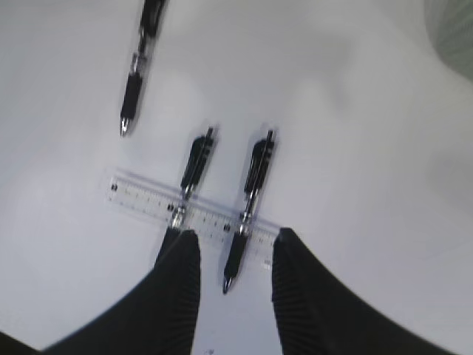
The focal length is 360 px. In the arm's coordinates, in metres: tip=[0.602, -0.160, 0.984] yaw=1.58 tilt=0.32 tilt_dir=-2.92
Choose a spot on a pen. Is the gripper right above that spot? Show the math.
Pen: pixel (247, 211)
Where the gripper would land: (245, 167)
Gap right in the image: about 0.002 m
Gap up in the image: about -0.036 m
Image right, in the arm's axes = (cos(yaw), sin(yaw)) = (cos(1.58), sin(1.58)) = (-0.009, 1.000)
Image up, in the arm's axes = (-sin(yaw), cos(yaw)) = (-1.000, -0.009)
Move = gap right * image right + gap up * image up = 0.002 * (-0.009, 1.000) + (-0.036) * (-1.000, -0.009) = (0.036, 0.002) m
Goal = tip + move = (0.602, -0.160) + (0.036, 0.002) = (0.638, -0.158) m
Length of the move = sqrt(0.036^2 + 0.002^2) = 0.036 m
Lined up (within 0.02 m)? 0.036 >= 0.02, so no
